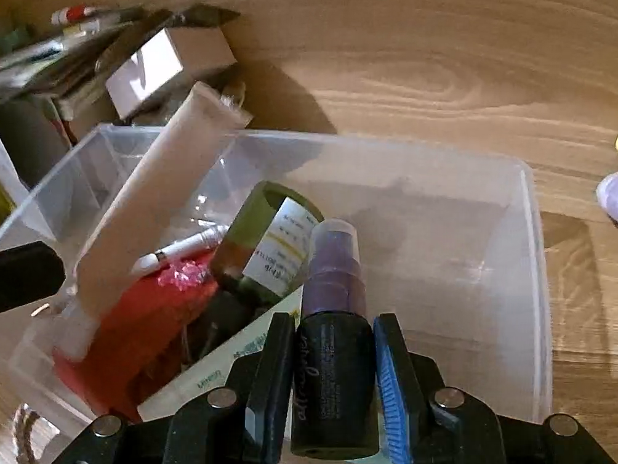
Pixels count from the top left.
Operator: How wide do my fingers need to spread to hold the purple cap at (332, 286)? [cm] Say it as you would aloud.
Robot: two centimetres
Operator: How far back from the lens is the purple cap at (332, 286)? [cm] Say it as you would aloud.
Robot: thirteen centimetres
